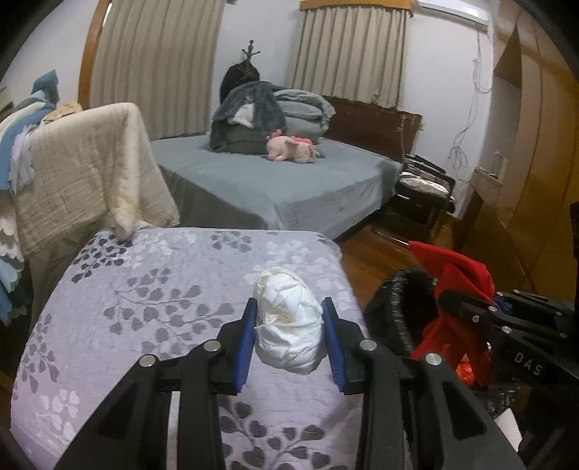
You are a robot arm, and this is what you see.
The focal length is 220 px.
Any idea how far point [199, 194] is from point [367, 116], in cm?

211.1 cm

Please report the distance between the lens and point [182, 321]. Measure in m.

0.275 m

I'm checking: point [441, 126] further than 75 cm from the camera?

yes

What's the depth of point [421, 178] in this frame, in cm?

133.6 cm

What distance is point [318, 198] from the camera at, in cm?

92.1 cm

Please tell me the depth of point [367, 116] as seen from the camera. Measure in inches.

80.8 in

